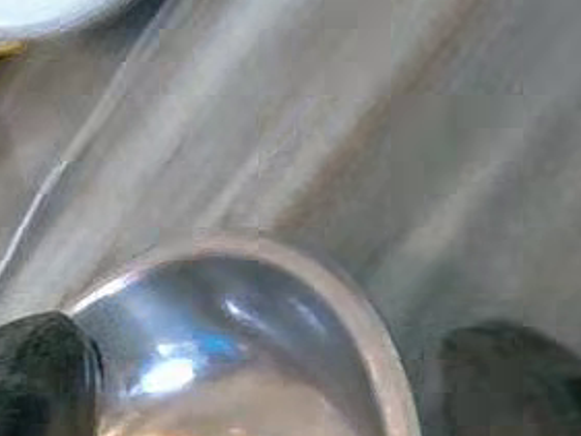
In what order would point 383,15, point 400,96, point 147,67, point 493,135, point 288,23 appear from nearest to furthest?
point 493,135, point 400,96, point 383,15, point 288,23, point 147,67

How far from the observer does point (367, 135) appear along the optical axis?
0.653 ft

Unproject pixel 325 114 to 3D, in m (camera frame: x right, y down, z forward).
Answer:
(0.009, -0.026, 0.220)

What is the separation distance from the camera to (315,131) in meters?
0.22

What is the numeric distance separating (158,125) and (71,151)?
6.7 centimetres

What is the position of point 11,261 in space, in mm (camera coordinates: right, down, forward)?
(-109, 17, 325)

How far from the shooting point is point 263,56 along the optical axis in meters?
0.27

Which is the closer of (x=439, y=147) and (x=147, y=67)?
(x=439, y=147)

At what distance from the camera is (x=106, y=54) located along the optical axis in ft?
1.29

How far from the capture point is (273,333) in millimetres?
165

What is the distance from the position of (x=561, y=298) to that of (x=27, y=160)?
30.8cm

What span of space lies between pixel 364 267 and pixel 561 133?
1.71 inches

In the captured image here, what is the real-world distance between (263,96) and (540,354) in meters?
0.17

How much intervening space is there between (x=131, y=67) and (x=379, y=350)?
0.840ft

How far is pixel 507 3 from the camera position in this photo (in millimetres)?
193

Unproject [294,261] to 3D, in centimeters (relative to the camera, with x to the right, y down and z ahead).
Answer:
(0.1, 0.8, 15.5)

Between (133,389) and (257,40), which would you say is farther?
(257,40)

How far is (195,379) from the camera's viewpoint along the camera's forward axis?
181mm

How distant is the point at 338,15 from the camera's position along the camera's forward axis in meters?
0.25

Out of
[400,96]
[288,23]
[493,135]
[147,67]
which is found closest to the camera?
[493,135]

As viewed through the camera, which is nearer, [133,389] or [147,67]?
[133,389]

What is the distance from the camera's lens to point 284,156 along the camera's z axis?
0.22 m
